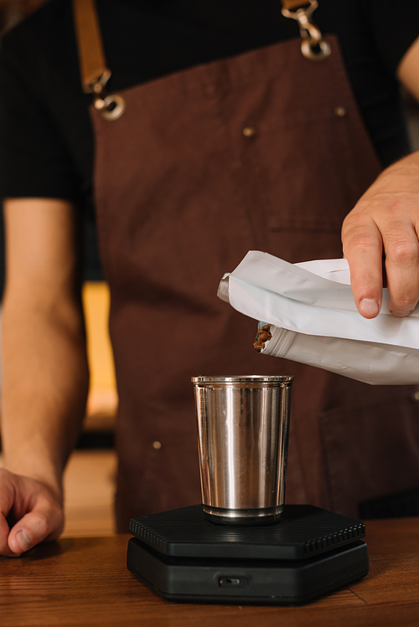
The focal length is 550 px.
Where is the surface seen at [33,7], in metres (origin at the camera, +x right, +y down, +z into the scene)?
(-0.71, -1.23, 2.21)

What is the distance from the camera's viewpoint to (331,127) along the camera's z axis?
815 mm

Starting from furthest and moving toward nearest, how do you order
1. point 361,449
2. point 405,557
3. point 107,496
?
point 107,496 → point 361,449 → point 405,557

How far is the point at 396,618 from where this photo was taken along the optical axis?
0.35m

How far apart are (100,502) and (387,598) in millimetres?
1519

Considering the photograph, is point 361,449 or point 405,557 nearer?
point 405,557

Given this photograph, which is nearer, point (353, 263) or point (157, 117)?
point (353, 263)

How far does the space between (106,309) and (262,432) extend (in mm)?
2234

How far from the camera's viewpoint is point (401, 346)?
0.45 metres

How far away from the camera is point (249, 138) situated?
82 cm

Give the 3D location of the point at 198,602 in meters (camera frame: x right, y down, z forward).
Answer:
(-0.01, 0.20, 0.38)

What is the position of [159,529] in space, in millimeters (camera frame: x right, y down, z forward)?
(-39, 169, 430)

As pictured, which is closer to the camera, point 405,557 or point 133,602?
point 133,602

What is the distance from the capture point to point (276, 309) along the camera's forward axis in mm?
433

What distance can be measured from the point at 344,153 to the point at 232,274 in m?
0.46

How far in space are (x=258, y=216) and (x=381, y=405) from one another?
32cm

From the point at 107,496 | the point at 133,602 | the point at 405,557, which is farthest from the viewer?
the point at 107,496

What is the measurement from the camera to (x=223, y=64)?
2.72 feet

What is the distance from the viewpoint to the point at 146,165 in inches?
33.2

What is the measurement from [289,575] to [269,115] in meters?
0.65

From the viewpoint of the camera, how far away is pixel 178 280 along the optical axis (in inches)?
32.6

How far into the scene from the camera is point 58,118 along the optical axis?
3.04 feet

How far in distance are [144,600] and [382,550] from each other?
24cm
